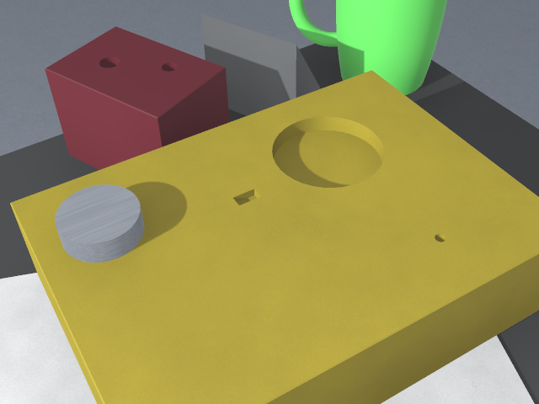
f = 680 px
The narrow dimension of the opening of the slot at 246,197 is 0.006 m.
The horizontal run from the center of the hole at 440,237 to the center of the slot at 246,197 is 0.087 m.
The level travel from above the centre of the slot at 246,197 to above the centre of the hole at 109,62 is 0.127 m.
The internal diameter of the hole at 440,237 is 0.005 m.
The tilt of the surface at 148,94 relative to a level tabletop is 0°.
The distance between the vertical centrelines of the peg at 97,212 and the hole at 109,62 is 0.123 m.
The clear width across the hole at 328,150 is 0.055 m.
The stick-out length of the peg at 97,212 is 0.012 m.
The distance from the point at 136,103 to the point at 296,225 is 0.112 m.
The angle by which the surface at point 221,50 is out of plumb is 0°.
